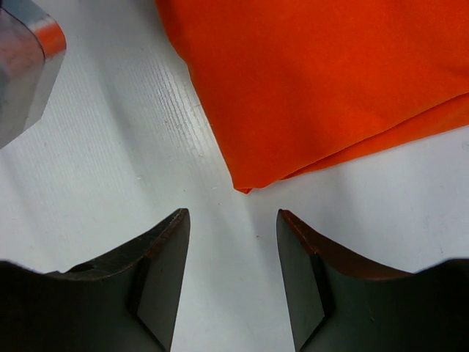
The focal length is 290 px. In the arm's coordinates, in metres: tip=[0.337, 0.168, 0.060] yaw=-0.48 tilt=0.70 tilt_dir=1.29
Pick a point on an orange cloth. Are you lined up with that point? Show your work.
Orange cloth: pixel (308, 84)
Where the gripper would land if lowered straight down: (245, 192)
Error right in the picture: about 0.040 m
Error up in the picture: about 0.070 m
Picture right, in the arm's axes = (cos(yaw), sin(yaw)) = (cos(-0.48), sin(-0.48)) = (0.887, -0.462)
Picture up, in the arm's axes = (-sin(yaw), cos(yaw)) = (0.462, 0.887)
Move = error right * picture right + error up * picture up = 0.040 * (0.887, -0.462) + 0.070 * (0.462, 0.887) = (0.068, 0.044) m
Target = tip + move = (0.337, 0.168) + (0.068, 0.044) = (0.405, 0.212) m
Length of the move = sqrt(0.068^2 + 0.044^2) = 0.081 m
Lined up (within 0.02 m)? 0.081 >= 0.02, so no
